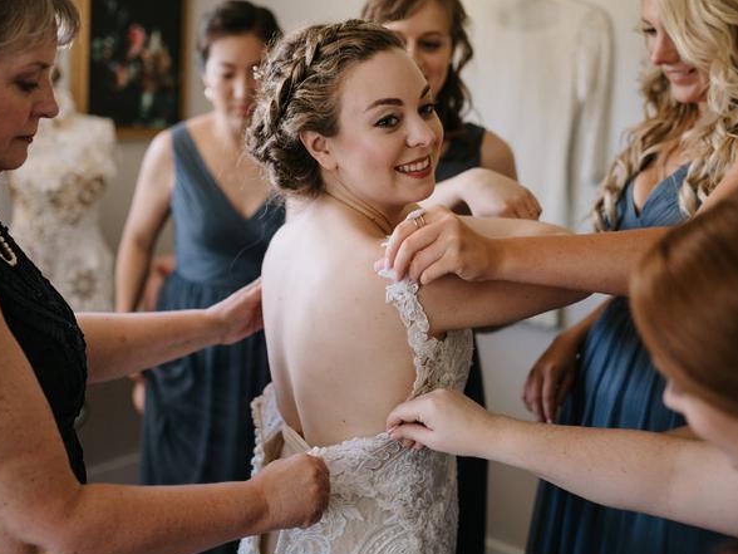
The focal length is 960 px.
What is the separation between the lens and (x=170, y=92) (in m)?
3.79

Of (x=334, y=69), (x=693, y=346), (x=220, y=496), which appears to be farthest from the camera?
(x=334, y=69)

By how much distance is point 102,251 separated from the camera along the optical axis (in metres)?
3.19

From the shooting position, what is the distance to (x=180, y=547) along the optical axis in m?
1.22

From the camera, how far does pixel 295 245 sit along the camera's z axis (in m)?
1.57

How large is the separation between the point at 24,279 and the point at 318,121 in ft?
1.67

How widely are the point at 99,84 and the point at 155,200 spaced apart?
90cm

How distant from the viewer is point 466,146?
2.34 meters

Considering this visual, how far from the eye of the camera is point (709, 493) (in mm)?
1257

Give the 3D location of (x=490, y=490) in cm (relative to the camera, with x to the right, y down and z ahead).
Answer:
(43, 75, 343)

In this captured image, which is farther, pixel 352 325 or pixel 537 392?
pixel 537 392

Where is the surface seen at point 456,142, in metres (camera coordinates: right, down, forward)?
(0.21, -0.33, 2.34)

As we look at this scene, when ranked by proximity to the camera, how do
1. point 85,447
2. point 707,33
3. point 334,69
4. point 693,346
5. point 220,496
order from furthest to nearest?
point 85,447 → point 707,33 → point 334,69 → point 220,496 → point 693,346

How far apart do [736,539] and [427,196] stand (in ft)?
2.32

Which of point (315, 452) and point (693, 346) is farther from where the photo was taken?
point (315, 452)

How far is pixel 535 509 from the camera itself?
6.90 feet

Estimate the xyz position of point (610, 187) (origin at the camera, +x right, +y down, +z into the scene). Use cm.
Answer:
(51, -19, 206)

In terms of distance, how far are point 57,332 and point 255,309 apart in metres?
0.59

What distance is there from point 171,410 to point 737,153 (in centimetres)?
173

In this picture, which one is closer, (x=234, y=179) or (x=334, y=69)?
(x=334, y=69)

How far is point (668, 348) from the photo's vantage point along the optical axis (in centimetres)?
95

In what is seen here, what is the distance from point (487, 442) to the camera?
1.38 metres

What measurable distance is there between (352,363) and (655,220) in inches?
30.1
